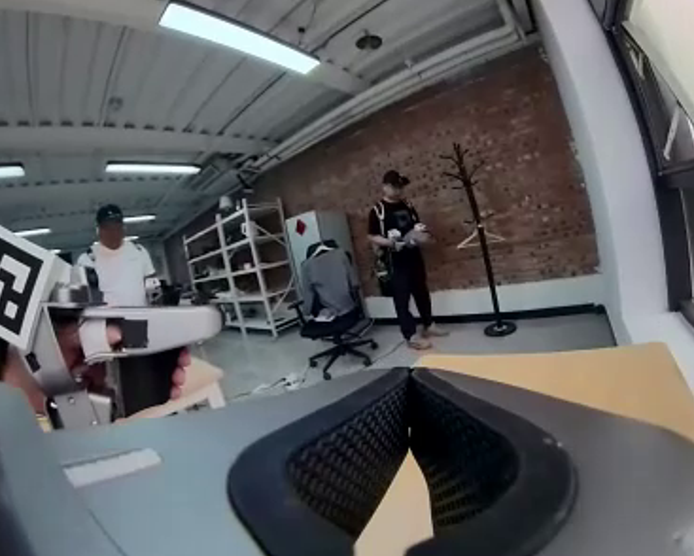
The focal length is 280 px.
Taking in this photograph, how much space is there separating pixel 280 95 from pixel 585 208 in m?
3.367

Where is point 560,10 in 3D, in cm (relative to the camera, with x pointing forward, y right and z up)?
(80.2, 103.5, 136.0)

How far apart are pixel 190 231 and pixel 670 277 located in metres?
7.953

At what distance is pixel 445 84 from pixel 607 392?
294.6cm

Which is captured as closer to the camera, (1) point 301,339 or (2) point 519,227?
(2) point 519,227

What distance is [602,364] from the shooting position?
1.407 feet

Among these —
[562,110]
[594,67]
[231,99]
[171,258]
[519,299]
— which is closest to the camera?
[594,67]

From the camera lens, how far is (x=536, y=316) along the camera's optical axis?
2.335 metres

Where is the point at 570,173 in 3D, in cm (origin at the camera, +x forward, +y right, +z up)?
(182.1, 185.0, 84.4)

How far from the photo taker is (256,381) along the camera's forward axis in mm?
2863

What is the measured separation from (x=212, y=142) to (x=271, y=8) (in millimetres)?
2396

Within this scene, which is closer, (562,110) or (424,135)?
(562,110)

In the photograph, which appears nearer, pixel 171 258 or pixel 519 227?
pixel 519 227

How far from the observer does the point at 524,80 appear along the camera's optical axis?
71.81 inches

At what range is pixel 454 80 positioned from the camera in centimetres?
224.3

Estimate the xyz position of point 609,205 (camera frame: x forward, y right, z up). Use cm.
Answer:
(97.1, 123.6, 31.0)

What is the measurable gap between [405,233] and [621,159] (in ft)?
5.677

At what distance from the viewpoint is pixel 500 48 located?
1.736 m

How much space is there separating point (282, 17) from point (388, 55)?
119.6cm

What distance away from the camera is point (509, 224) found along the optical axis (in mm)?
2298

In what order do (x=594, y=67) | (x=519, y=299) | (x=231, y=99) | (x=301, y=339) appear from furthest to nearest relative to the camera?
1. (x=301, y=339)
2. (x=231, y=99)
3. (x=519, y=299)
4. (x=594, y=67)

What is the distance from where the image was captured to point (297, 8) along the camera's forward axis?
1599 millimetres

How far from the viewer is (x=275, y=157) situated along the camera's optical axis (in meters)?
3.841
